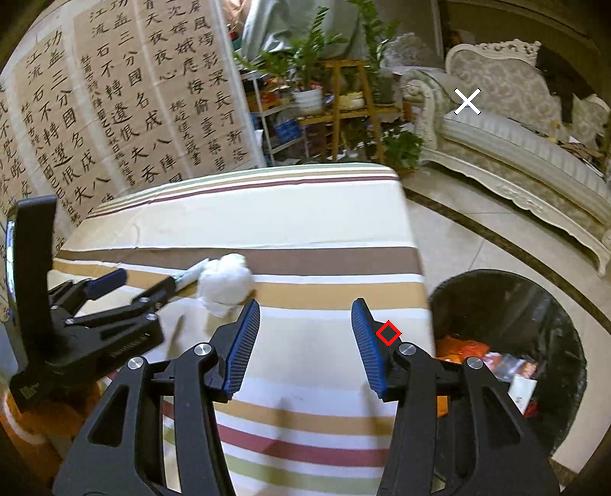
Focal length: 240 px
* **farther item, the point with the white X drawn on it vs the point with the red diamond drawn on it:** point with the white X drawn on it
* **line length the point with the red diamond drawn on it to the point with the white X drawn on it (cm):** 194.0
